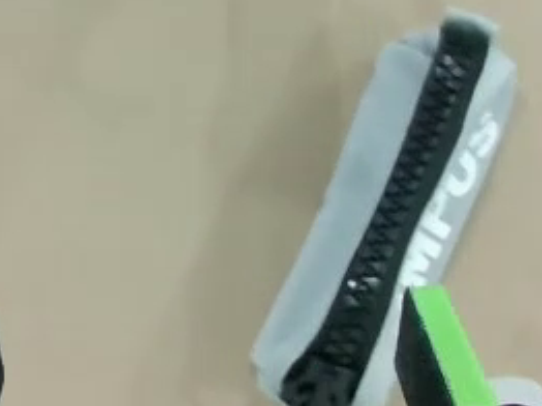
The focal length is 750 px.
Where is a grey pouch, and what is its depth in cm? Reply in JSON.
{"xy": [437, 102], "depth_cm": 34.2}
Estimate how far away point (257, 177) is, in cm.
43.6
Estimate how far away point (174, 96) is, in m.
0.460
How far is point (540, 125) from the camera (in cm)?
41.2
